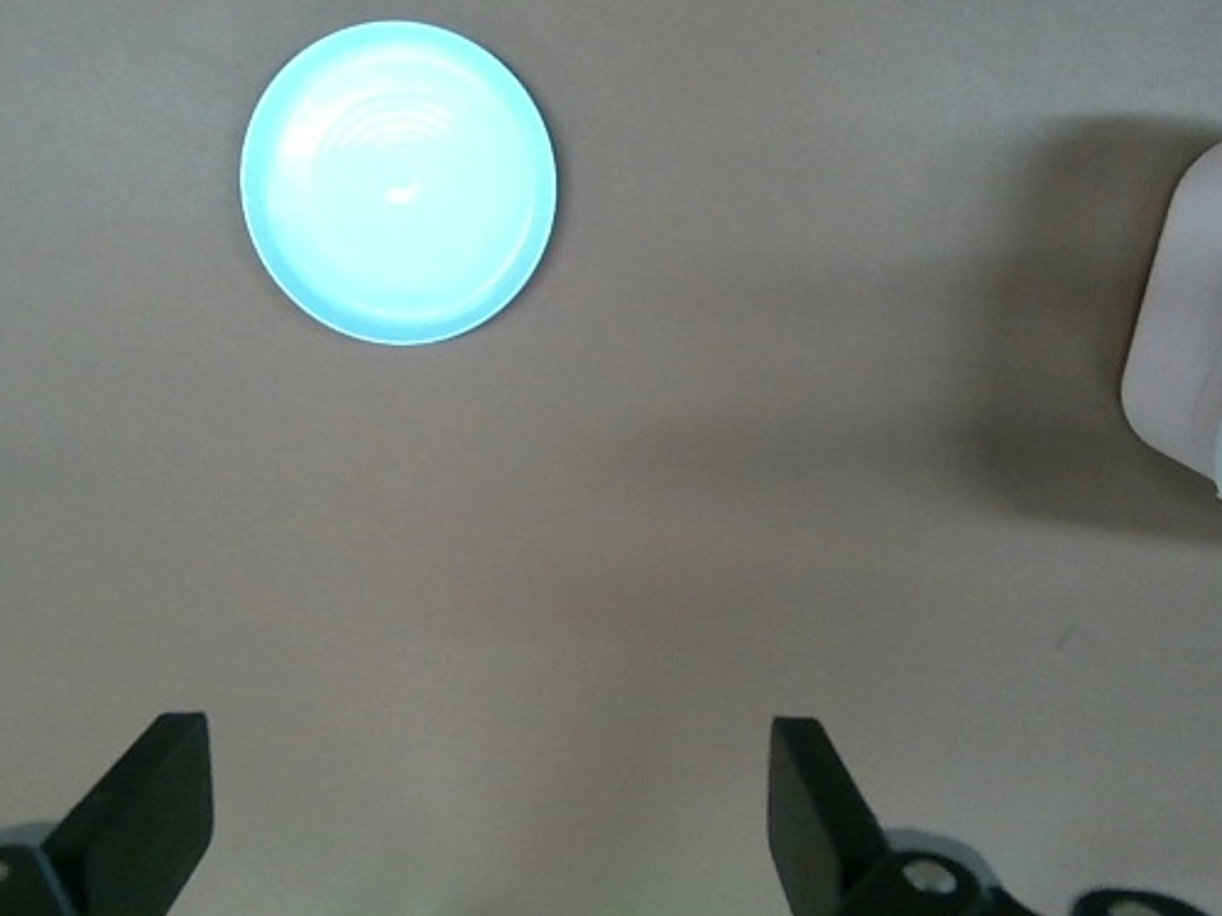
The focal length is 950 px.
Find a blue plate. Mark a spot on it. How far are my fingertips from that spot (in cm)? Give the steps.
Where the fingertips would meet: at (489, 771), depth ≈ 16.4 cm
Blue plate: at (397, 150), depth ≈ 56.7 cm
Ahead = object depth - fingertip depth = 56.7 - 16.4 = 40.3 cm
Right of the fingertips ≈ -8.0 cm
Down from the fingertips ≈ -21.9 cm
Total distance = sqrt(ahead^2 + right^2 + down^2) = sqrt(40.3^2 + (-8.0)^2 + (-21.9)^2) = 46.6 cm
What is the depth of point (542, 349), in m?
0.598
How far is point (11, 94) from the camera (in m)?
0.568
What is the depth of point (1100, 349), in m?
0.593
